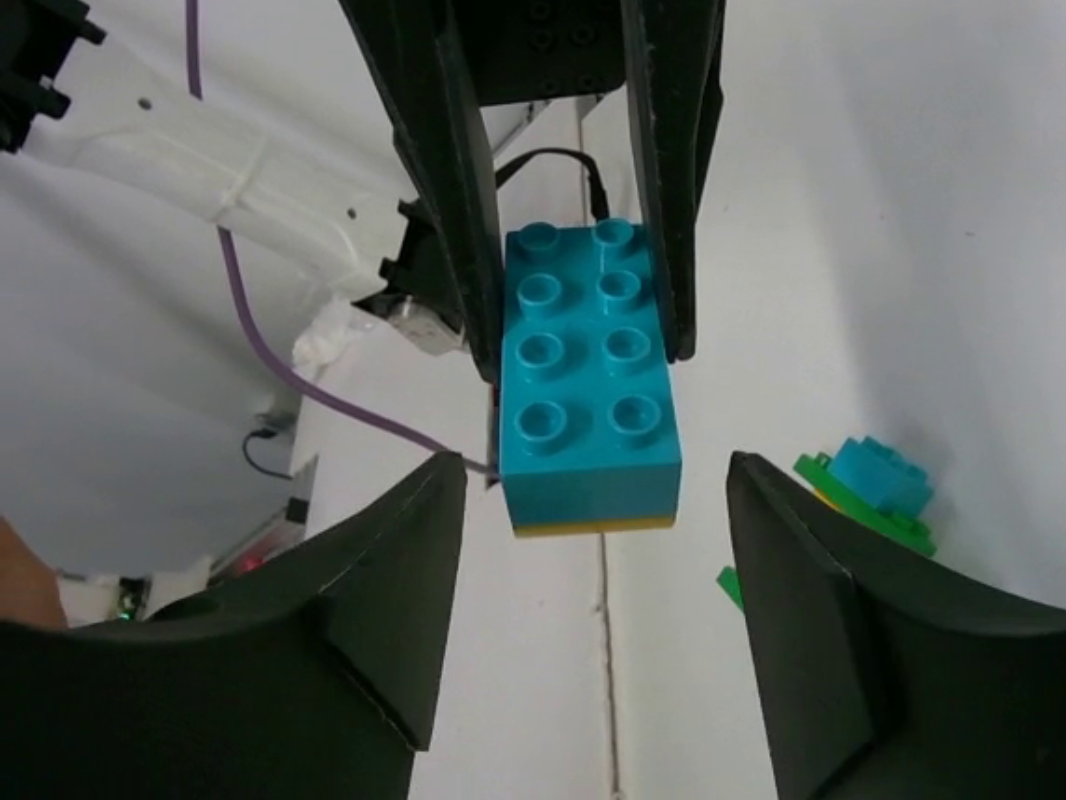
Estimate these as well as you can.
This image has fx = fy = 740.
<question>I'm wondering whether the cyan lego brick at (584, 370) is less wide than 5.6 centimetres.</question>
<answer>Yes</answer>
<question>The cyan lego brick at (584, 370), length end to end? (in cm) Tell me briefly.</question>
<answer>My estimate is 6.4 centimetres.</answer>
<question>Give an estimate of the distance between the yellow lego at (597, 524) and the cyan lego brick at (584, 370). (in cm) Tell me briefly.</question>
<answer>Roughly 3.0 centimetres in a straight line.</answer>
